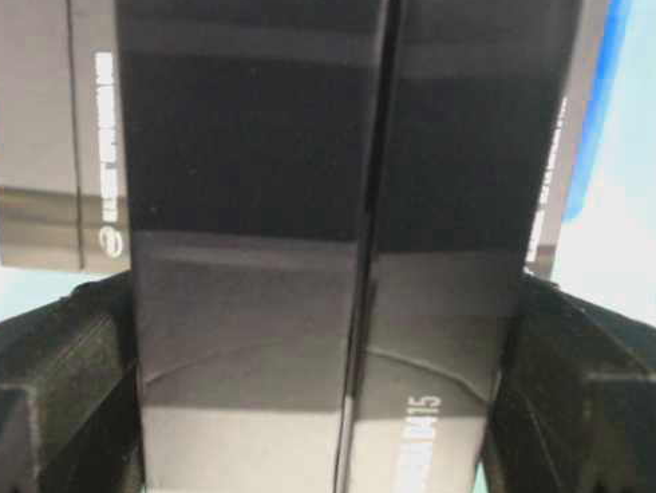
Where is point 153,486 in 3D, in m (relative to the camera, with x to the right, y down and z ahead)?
(-0.025, 0.035, 0.127)

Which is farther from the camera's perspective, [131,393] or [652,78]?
[652,78]

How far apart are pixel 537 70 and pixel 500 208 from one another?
17 millimetres

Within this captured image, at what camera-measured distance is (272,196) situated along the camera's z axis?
0.335 ft

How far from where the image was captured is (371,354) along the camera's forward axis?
11.5 cm

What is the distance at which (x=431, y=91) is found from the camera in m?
0.10

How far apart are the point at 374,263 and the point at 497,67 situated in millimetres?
28

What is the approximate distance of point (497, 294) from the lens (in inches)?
4.32

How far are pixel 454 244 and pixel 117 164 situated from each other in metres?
0.21

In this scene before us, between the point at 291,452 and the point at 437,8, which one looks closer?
the point at 437,8

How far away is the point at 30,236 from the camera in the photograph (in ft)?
1.00

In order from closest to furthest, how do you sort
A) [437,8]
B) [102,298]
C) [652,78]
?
[437,8] < [102,298] < [652,78]

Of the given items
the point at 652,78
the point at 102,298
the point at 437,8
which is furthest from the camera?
the point at 652,78

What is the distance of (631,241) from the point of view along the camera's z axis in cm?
40.6

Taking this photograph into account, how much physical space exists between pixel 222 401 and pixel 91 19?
0.630ft

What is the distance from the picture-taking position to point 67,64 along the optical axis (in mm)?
280

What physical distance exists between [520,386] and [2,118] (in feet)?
0.75

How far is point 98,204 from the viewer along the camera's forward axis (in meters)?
0.30

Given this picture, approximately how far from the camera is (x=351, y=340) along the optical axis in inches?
4.56

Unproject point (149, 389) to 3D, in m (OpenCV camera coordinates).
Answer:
(-0.024, 0.019, 0.117)

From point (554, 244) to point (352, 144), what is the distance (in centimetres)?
22.3

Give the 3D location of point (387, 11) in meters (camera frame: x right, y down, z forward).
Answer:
(0.006, -0.025, 0.091)

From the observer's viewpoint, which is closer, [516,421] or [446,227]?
[446,227]
